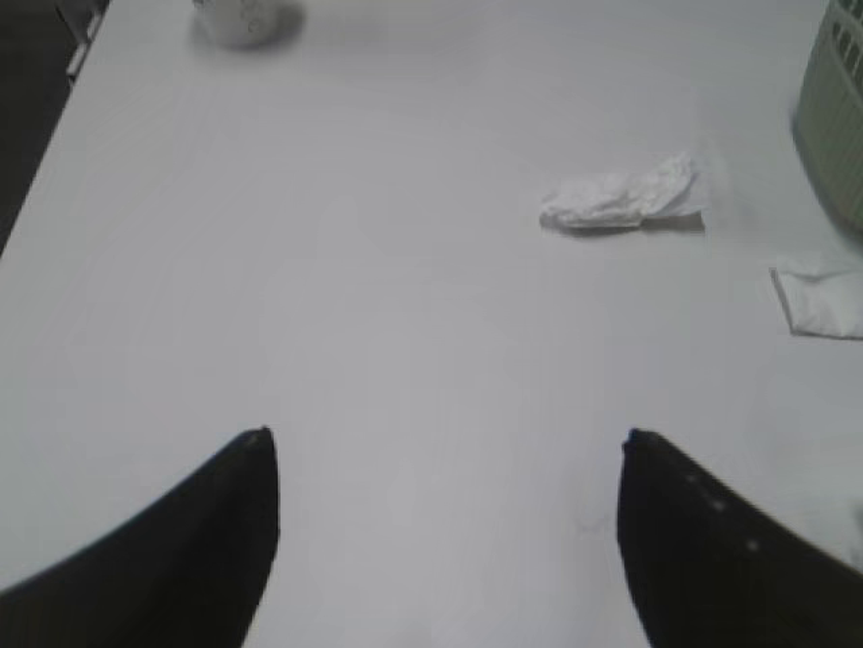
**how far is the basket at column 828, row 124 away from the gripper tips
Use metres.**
0.40 m

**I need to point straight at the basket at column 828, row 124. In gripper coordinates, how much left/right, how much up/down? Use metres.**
0.24 m right; 0.03 m up

